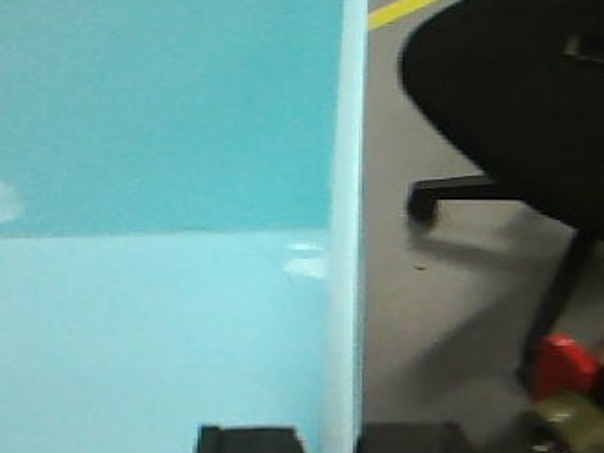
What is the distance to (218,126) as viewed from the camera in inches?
9.78

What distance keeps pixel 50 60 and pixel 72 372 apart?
0.084 metres

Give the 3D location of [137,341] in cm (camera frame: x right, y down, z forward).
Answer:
(-4.6, 3.2, 26.1)

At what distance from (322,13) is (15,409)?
0.132 metres

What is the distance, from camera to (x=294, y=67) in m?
0.233

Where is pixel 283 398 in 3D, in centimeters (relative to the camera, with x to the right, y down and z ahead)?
(-0.5, 4.7, 24.9)

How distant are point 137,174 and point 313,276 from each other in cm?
5.9

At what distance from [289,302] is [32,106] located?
0.294 ft

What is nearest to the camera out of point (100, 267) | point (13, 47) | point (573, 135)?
point (13, 47)

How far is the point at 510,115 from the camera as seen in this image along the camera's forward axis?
117.9 centimetres

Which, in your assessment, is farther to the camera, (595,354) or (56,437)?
(595,354)

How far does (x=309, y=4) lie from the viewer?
22.2cm

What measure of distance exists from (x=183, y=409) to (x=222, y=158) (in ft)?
0.229

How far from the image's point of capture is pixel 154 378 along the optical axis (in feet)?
0.834

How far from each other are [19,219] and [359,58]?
0.480ft

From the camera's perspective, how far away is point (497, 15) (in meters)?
1.259

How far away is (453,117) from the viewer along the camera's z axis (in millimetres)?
1187

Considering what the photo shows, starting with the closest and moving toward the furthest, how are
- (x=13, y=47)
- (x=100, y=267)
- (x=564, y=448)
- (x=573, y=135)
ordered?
1. (x=13, y=47)
2. (x=100, y=267)
3. (x=564, y=448)
4. (x=573, y=135)

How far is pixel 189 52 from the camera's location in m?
0.237

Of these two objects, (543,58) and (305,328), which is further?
(543,58)

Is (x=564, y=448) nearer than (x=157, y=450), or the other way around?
(x=157, y=450)

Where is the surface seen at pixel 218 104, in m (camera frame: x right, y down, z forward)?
(-0.022, -0.032, 0.244)

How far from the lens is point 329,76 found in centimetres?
23.8
